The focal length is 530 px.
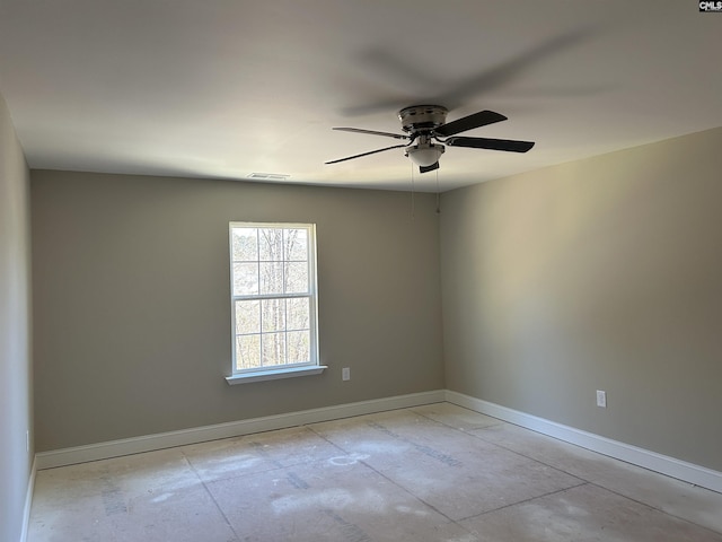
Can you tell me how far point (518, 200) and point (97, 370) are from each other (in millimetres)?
3816

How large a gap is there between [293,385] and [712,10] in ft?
13.7

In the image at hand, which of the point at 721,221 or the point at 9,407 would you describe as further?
the point at 721,221

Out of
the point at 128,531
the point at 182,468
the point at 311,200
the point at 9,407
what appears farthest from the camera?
the point at 311,200

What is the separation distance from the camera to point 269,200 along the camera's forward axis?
489cm

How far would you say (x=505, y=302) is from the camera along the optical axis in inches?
195

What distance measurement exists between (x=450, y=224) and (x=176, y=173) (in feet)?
9.13

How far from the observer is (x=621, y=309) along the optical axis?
3.89 metres

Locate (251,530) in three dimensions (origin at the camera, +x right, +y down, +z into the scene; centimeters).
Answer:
(-61, 143, 294)

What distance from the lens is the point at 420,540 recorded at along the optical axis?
9.14 feet

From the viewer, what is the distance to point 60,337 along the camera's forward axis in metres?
4.08

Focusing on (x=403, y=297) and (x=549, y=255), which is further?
(x=403, y=297)

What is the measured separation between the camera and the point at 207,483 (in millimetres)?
3598

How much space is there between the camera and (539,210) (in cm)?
455

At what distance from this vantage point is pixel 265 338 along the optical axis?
4.95 m

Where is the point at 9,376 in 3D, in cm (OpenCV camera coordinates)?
(-167, 50, 252)

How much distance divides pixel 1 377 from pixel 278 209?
2.95 meters

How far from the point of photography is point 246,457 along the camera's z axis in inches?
161

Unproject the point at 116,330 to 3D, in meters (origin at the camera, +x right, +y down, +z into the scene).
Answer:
(-1.96, 0.48, 4.27)

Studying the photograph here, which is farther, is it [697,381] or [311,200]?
[311,200]

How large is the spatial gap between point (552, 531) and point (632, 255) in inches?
78.7

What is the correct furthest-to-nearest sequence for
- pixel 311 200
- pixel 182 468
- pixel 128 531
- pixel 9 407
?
1. pixel 311 200
2. pixel 182 468
3. pixel 128 531
4. pixel 9 407

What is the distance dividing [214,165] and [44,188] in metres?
1.31
